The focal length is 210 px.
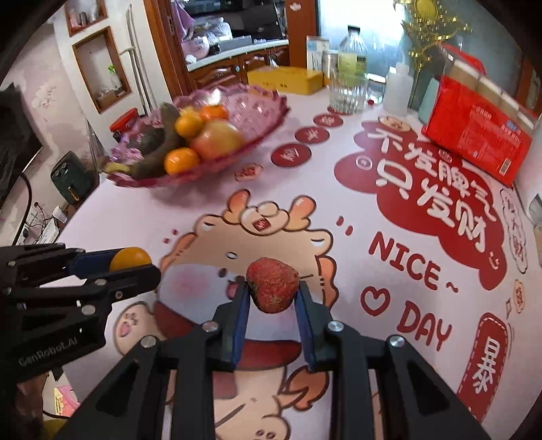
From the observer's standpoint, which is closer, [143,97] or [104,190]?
[104,190]

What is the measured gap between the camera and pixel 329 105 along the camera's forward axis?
378 mm

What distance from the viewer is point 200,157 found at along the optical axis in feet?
0.746

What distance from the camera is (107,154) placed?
1.060 metres

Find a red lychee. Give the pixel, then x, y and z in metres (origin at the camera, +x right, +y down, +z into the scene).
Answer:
(271, 289), at (0.000, 0.029, 0.105)

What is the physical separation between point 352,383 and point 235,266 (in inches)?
6.37

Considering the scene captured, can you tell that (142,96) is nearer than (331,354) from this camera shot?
No

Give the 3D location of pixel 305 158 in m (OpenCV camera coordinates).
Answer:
(0.048, -0.104, 0.275)

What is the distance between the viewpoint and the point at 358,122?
1.091 ft

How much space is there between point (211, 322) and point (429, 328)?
197 millimetres

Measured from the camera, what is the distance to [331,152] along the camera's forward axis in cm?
28.1

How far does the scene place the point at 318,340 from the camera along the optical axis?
0.075 m

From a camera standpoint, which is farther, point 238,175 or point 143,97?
point 143,97

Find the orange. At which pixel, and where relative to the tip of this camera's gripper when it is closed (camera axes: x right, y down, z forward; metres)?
(130, 258), offset (-0.098, -0.019, -0.011)

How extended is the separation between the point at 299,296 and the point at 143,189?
0.292 meters

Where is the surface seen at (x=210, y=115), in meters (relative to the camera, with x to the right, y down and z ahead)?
(-0.083, -0.161, 0.242)

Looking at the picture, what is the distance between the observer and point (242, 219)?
8.92 inches

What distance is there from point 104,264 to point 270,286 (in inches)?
4.83

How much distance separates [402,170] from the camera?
0.255 m
